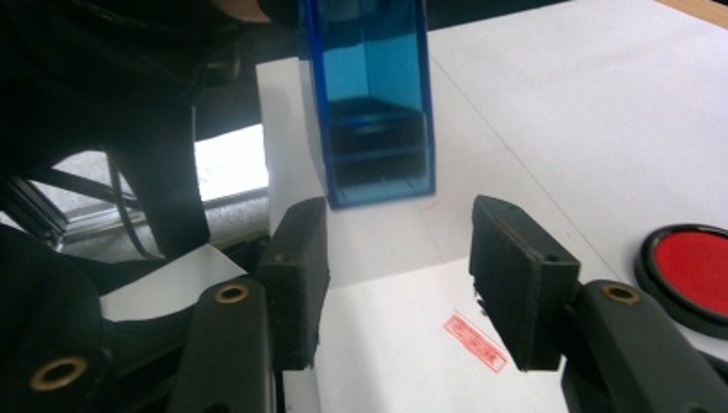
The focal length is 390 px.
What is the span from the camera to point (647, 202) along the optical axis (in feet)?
0.851

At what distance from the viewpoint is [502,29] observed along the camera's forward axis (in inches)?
18.24

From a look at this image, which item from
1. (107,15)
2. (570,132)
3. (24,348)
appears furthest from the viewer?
(570,132)

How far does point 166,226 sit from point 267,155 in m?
0.187

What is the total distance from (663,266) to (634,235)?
0.111 feet

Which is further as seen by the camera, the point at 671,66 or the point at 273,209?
the point at 671,66

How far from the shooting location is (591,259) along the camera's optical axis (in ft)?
0.769

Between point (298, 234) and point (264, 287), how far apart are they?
17mm

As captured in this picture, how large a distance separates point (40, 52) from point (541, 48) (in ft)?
1.455

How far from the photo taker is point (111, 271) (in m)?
0.309

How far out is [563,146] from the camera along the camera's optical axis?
308 mm

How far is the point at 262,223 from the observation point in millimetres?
1188

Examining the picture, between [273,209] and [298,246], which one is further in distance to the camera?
[273,209]

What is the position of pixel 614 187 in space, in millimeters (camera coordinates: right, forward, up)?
(178, 272, 13)

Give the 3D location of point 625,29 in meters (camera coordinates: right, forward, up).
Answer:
(0.293, 0.428, 0.198)

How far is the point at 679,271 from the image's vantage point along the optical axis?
0.209 m

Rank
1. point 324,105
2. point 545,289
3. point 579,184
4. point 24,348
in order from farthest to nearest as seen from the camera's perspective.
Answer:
point 579,184 > point 24,348 > point 324,105 > point 545,289

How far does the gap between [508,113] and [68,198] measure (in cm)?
154.2

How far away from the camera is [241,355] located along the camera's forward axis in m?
0.056

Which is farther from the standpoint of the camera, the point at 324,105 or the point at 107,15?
the point at 107,15

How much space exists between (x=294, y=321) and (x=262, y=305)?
0.010 metres

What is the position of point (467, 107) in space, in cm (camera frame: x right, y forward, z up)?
(9.6, 36.1, 9.2)

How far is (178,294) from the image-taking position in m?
0.291
